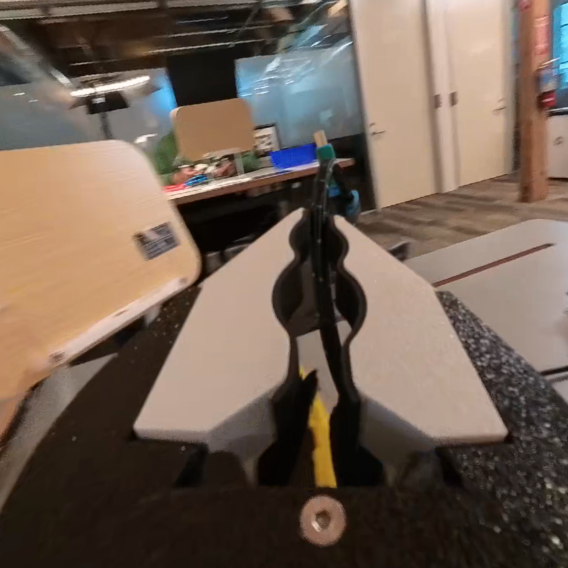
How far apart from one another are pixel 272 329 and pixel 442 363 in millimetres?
36

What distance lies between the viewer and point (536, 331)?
545 mm

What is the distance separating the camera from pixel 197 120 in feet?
5.51

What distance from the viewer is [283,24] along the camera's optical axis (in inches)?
146.07

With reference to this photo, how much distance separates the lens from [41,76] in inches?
134.75

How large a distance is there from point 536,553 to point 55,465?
0.07 meters

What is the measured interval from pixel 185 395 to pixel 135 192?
552mm

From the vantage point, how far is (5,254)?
1.380ft

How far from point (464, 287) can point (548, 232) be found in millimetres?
366

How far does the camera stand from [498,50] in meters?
4.39

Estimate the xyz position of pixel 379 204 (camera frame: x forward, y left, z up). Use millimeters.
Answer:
(4493, -1185, 991)

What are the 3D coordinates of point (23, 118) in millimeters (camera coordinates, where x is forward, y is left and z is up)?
(3440, 2214, 1452)

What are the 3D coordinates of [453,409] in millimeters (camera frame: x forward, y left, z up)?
(67, -31, -22)

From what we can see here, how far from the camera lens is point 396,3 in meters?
3.90

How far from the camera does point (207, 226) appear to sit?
2.05 metres

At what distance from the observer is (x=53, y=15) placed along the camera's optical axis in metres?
3.26

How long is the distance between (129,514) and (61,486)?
0.56 inches
